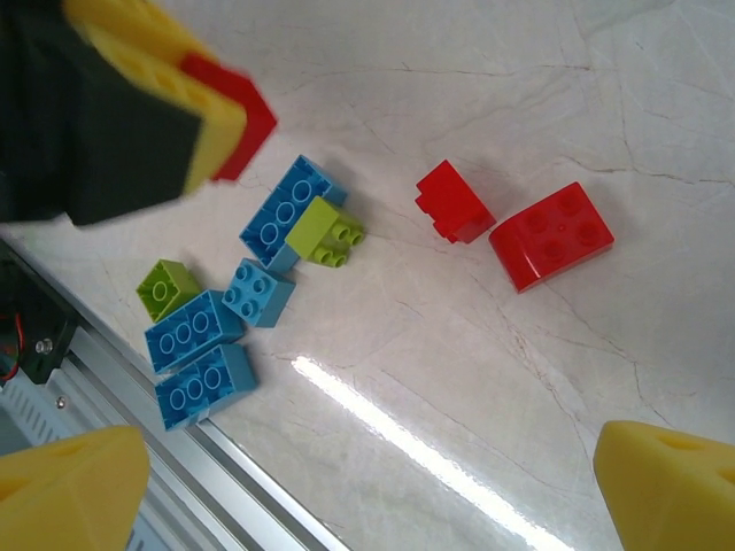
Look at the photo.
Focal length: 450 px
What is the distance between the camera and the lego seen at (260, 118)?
Approximately 7.6 inches.

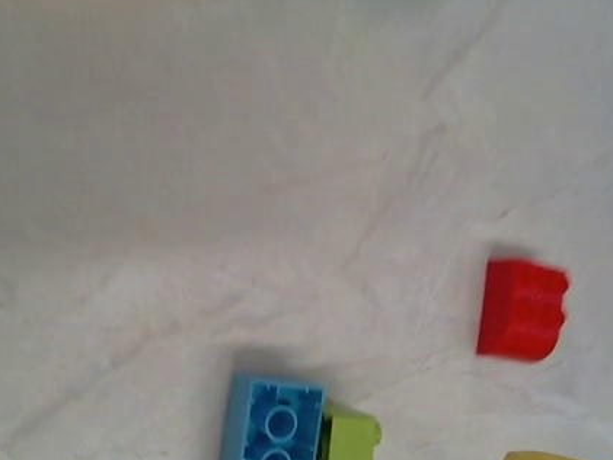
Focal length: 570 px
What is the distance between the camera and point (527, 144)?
Approximately 12.2 inches.

